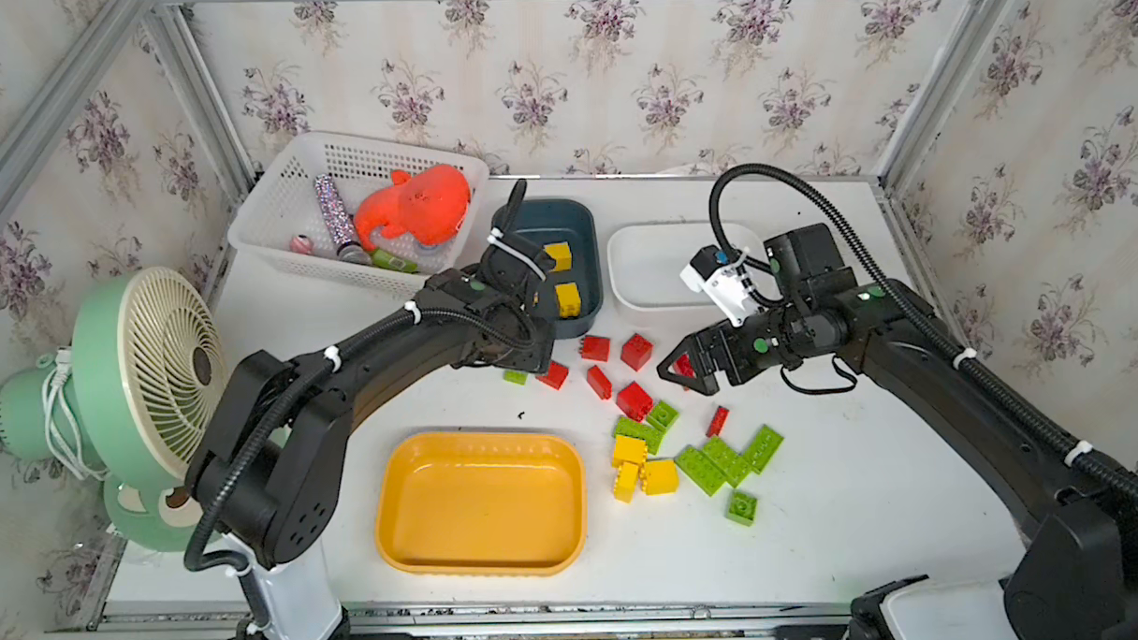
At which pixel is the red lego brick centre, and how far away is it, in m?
(634, 400), 0.937 m
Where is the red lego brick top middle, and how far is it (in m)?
(636, 350), 0.976 m
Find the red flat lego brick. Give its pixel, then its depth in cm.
(595, 378), 95.8 cm
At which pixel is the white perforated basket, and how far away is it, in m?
(276, 202), 1.103 m
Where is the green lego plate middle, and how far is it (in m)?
(721, 453), 0.894 m
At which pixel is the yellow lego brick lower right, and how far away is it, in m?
(657, 476), 0.870 m
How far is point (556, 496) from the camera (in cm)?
86.8
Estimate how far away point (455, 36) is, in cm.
110.5
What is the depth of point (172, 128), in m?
1.058
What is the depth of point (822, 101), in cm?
119.5
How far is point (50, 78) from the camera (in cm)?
78.8
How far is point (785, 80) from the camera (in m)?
1.167
